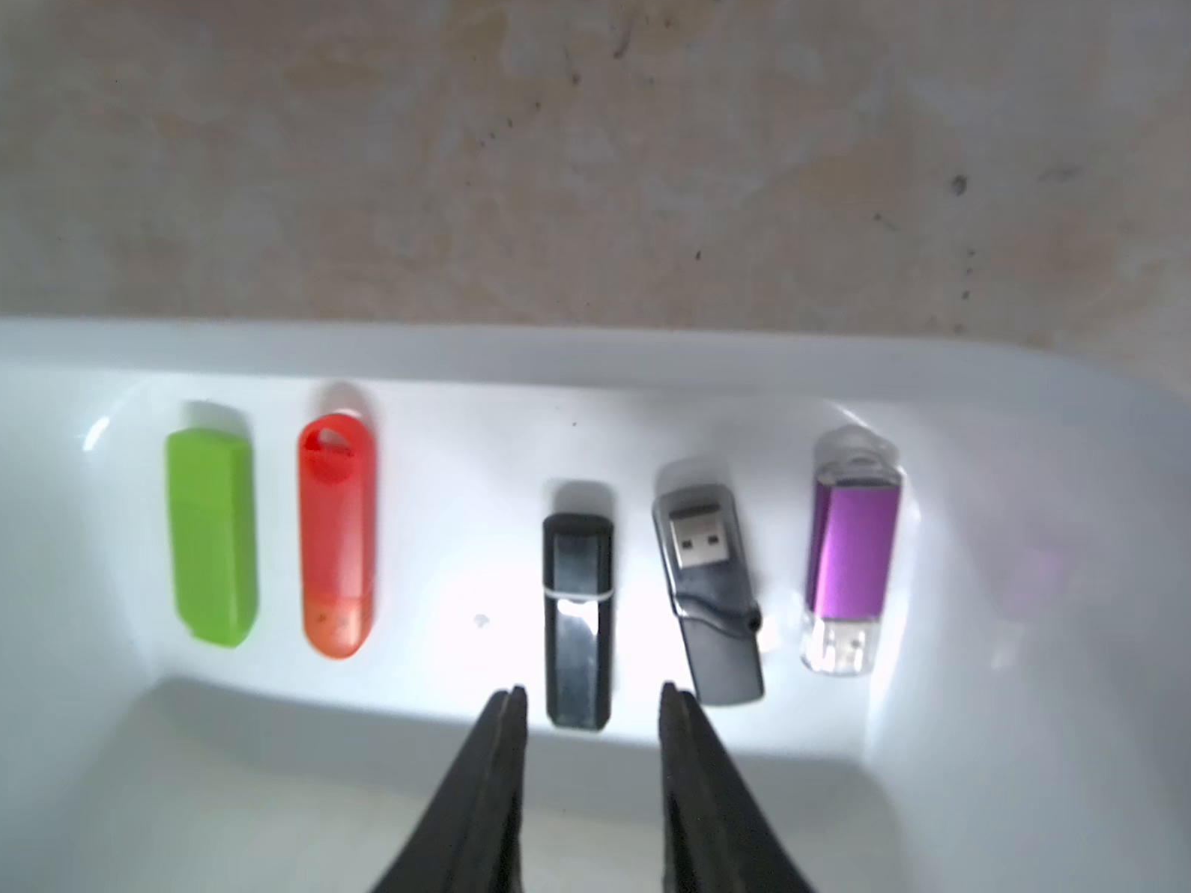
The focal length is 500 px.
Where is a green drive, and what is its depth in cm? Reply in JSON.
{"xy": [212, 531], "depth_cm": 13.4}
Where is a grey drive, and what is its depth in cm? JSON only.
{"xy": [713, 601], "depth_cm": 12.3}
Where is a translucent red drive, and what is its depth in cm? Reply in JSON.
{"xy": [338, 531], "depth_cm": 13.1}
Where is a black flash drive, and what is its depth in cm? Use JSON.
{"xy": [577, 616], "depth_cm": 13.0}
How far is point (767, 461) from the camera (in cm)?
12.1
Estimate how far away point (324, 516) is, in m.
0.129
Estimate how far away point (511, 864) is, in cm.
8.7
